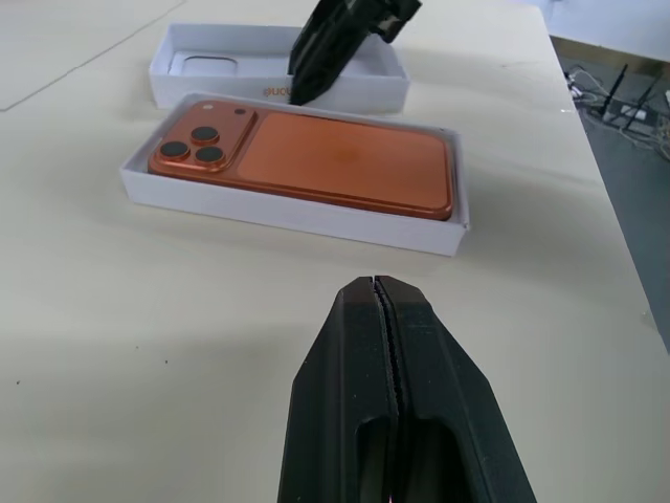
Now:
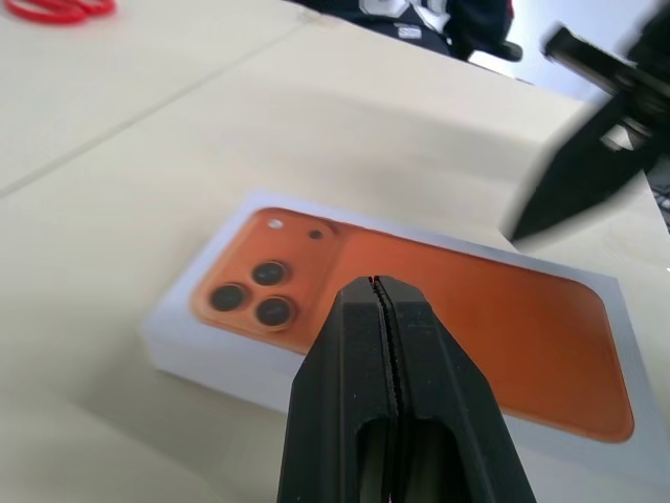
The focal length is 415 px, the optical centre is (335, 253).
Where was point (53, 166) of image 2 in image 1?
[49, 99]
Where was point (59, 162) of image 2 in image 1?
[53, 97]
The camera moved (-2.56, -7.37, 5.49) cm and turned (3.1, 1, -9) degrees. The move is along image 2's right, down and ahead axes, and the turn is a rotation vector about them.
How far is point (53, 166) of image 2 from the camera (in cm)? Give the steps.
Match in image 1: (49, 99)
Lens distortion: small
Without the rotation = (49, 99) rotated by (-3.1, -1, 9) degrees = (70, 80)
Disparity in y = 80 - 166 = -86 px
Pixels from centre = 80 - 253 = -173 px
Depth = (focal length × move down - pixels from centre × move ahead) / disparity = (415 × (-7.37) - (-173) × 5.49) / (-86) = (-3058.55 - (-949.77)) / (-86) = -2108.78 / (-86) = 24.5 cm
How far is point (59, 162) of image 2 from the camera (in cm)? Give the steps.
Match in image 1: (53, 97)
Lens distortion: small
Without the rotation = (53, 97) rotated by (-3.1, -1, 9) degrees = (75, 78)
Disparity in y = 78 - 162 = -84 px
Pixels from centre = 78 - 253 = -175 px
Depth = (focal length × move down - pixels from centre × move ahead) / disparity = (415 × (-7.37) - (-175) × 5.49) / (-84) = (-3058.55 - (-960.75)) / (-84) = -2097.8 / (-84) = 25.0 cm
